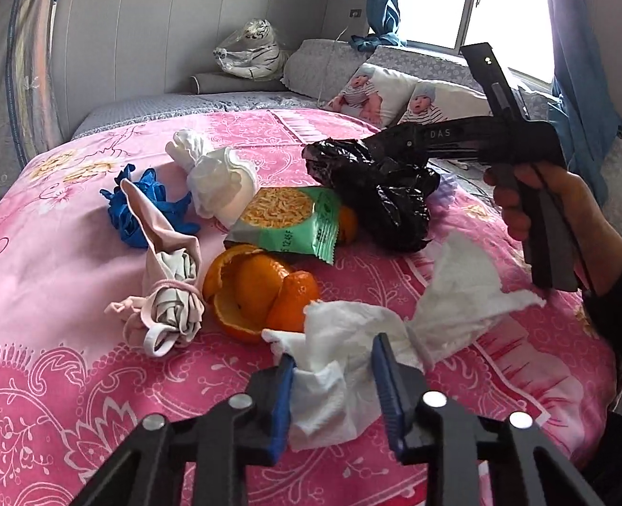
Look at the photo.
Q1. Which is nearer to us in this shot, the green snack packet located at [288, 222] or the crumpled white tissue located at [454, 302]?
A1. The crumpled white tissue.

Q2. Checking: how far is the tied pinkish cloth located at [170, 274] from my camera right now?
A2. 5.7 in.

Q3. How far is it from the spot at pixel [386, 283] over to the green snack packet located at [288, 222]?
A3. 3.1 in.

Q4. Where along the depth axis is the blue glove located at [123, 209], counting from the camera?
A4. 7.8 in.

